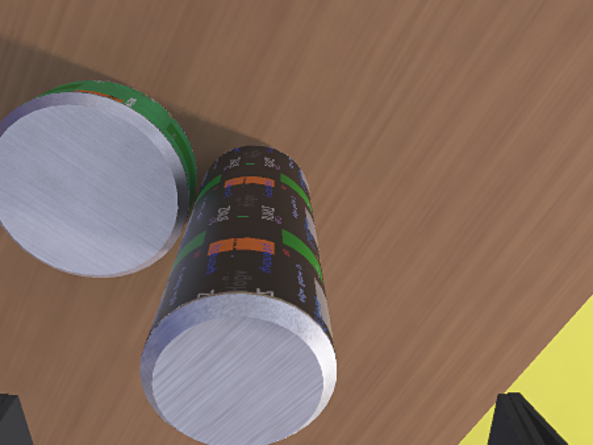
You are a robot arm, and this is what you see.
the spot at pixel (x=346, y=285) or the can at pixel (x=243, y=310) in front: The can at pixel (x=243, y=310)
the spot at pixel (x=272, y=111) or the spot at pixel (x=446, y=336) in front: The spot at pixel (x=272, y=111)
the spot at pixel (x=338, y=316) or the spot at pixel (x=245, y=174) in front: The spot at pixel (x=245, y=174)
the spot at pixel (x=404, y=42) or the spot at pixel (x=588, y=342) in front: The spot at pixel (x=404, y=42)
spatial distance the can at pixel (x=243, y=310) to the spot at pixel (x=245, y=174): 9 cm
